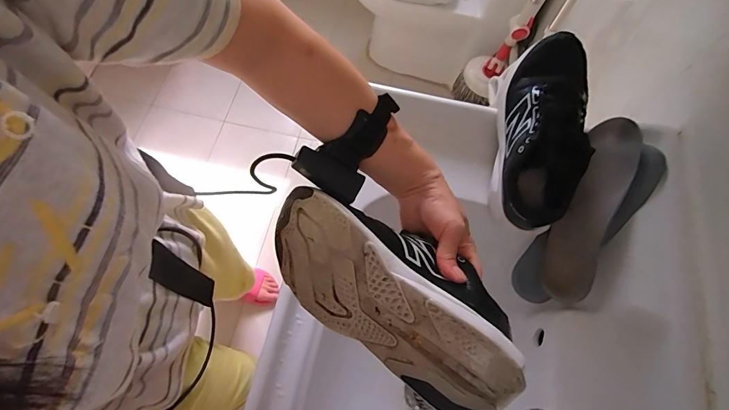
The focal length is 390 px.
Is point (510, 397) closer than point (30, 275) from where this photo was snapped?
No

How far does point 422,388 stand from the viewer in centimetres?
34.2

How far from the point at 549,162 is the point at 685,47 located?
0.946m

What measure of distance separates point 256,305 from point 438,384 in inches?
42.62

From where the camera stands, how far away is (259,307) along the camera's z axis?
4.302ft

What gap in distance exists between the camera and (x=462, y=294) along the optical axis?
356mm

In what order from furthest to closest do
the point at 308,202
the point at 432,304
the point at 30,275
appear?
the point at 308,202
the point at 432,304
the point at 30,275

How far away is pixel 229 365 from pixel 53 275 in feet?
1.835

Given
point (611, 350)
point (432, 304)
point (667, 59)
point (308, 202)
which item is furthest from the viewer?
point (667, 59)

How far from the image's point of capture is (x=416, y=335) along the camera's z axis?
336 mm

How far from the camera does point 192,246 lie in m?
0.434

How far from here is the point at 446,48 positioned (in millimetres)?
1503

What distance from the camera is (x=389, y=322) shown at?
34.1 centimetres

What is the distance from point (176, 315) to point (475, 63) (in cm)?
123.1

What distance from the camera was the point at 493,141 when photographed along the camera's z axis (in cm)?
57.4

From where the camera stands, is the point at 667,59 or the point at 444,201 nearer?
the point at 444,201

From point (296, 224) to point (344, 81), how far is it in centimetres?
14.0

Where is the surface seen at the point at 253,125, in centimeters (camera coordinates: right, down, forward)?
(-45.8, -32.6, 160.6)

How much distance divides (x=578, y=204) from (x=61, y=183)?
0.582 meters

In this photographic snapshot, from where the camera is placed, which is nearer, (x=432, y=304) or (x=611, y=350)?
(x=432, y=304)

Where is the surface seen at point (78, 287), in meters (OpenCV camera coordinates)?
(-0.150, 0.043, 0.203)

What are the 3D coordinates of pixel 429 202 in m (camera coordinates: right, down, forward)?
(0.066, -0.002, 0.394)

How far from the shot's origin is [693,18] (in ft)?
3.370
